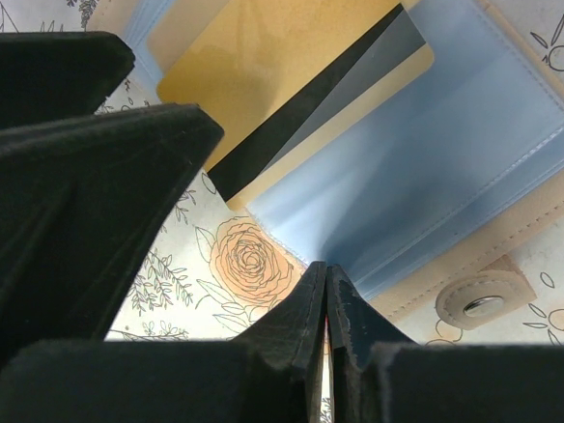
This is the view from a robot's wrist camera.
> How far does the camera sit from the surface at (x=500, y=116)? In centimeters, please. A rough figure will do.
Its depth is about 11 cm.
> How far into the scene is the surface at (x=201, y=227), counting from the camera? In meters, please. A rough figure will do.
About 0.18 m.
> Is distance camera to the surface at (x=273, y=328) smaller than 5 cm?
No
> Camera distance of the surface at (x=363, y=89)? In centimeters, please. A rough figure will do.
Roughly 12 cm.
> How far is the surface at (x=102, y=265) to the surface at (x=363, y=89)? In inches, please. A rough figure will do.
About 3 in.
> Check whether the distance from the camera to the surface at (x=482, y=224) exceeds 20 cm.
No
